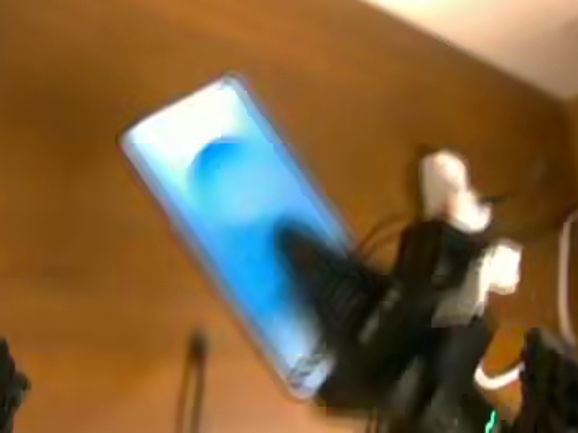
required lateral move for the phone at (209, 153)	Left
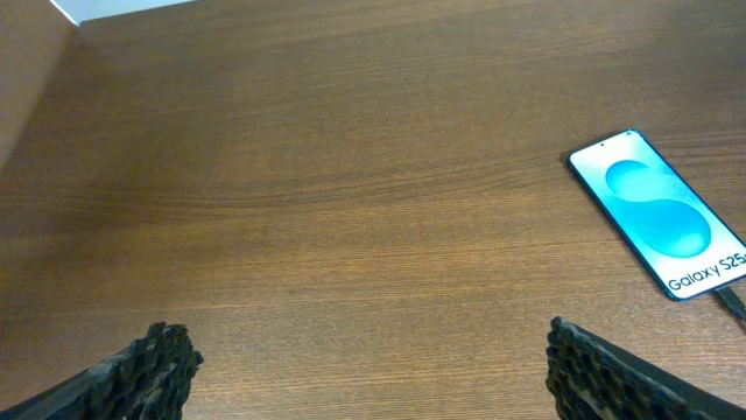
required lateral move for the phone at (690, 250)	Right
